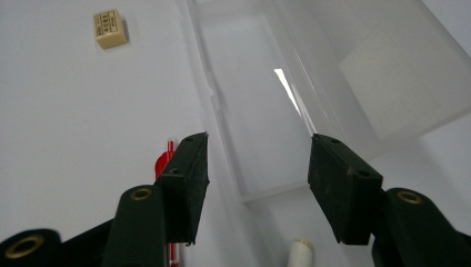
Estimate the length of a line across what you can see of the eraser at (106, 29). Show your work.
Real size ≈ 2.3 cm
Opposite edges: (95, 32), (122, 25)
Apparent size = √((122 - 95)² + (32 - 25)²) = 28 px
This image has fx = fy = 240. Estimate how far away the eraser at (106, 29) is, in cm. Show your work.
Distance from the camera = focal length · real size / apparent size = 240 · 2.3 / 28 = 19.7 cm
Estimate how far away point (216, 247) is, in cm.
14.8
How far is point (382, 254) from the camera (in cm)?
6.3
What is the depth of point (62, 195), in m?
0.166
